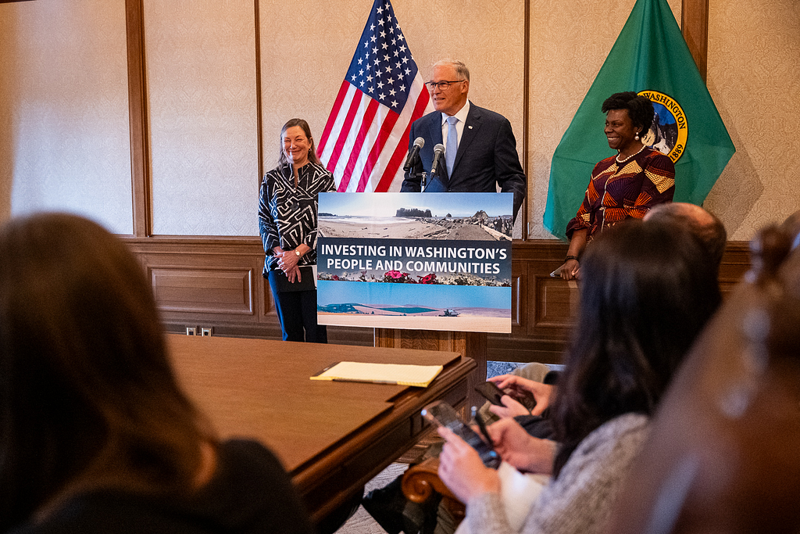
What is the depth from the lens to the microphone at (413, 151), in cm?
336.7
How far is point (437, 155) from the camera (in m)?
3.378
